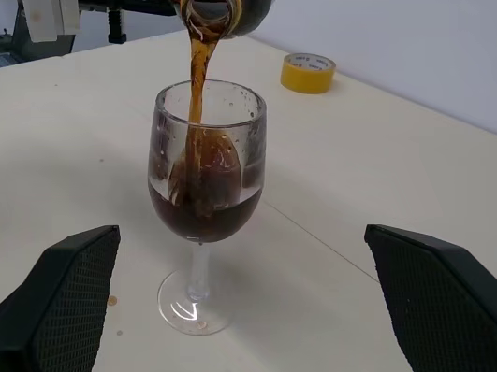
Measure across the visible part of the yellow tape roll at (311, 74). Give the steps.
Physical size ≈ 9.0 cm
Edges: (281, 67), (332, 80)
Apparent size = √((332 − 281)² + (80 − 67)²) = 53 px
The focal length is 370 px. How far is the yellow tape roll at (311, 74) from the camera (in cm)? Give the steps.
Depth = focal length × physical size / apparent size = 370 × 9.0 / 53 = 62.8 cm
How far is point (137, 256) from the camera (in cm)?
33.3
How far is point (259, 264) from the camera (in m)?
0.34
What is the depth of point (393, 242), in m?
0.09
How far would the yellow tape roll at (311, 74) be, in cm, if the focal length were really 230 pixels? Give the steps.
Depth = focal length × physical size / apparent size = 230 × 9.0 / 53 = 39.1 cm
